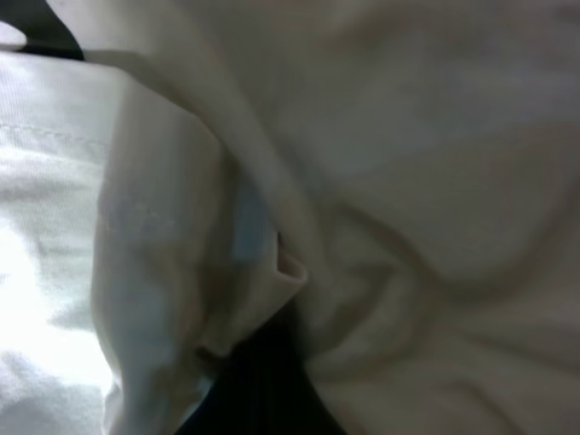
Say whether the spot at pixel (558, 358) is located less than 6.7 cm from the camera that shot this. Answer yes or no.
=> no
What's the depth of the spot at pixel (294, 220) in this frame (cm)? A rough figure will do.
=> about 9 cm
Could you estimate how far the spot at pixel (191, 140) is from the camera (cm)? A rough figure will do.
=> about 9 cm
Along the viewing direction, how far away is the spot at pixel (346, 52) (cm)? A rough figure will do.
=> about 8 cm
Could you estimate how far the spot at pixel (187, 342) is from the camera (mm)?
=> about 97 mm
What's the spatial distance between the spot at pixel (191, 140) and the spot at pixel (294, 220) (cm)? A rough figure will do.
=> about 3 cm
